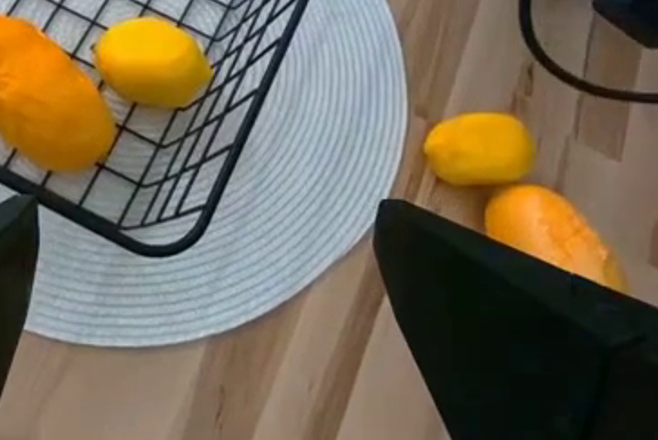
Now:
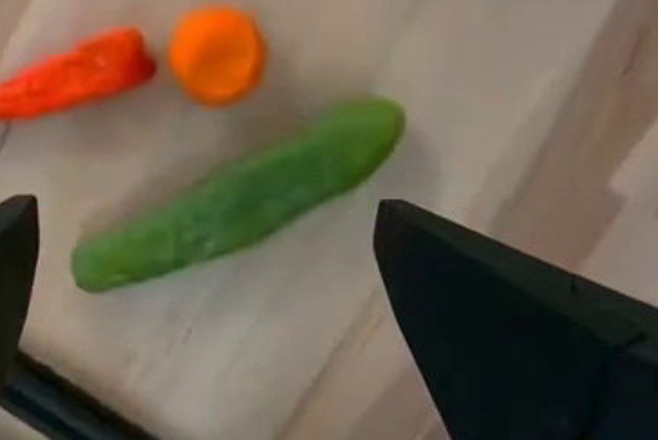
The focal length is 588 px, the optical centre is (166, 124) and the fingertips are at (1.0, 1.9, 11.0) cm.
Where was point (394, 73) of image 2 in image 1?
[42, 438]
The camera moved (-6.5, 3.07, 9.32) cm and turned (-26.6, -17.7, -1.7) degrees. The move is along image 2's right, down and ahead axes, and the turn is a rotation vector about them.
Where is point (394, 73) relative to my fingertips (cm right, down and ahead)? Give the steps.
Same point in image 1: (42, 438)
Lens distortion: small
Corrected for the turn = (42, 438) rotated by (26.6, 17.7, 1.7) degrees = (228, 135)
Disparity in x = 228 − 394 = -166 px
Pixels from centre = 228 − 166 = 62 px
Depth = (focal length × move right − pixels from centre × move ahead) / disparity = (588 × (-6.5) − 62 × 9.32) / (-166) = (-3822 − 577.84) / (-166) = -4399.84 / (-166) = 26.5 cm
Right of the camera = (x − centre x) × depth / focal length = (394 − 166) × 26.5 / 588 = 10.3 cm
Down from the camera = (y − centre y) × depth / focal length = (73 − 124) × 26.5 / 588 = -2.3 cm
From the fingertips = (right, down, depth) − fingertips = (10.3, -2.3, 26.5) − (1.0, 1.9, 11.0) = (9.3, -4.2, 15.5) cm
Would the fingertips close on that exact spot? no
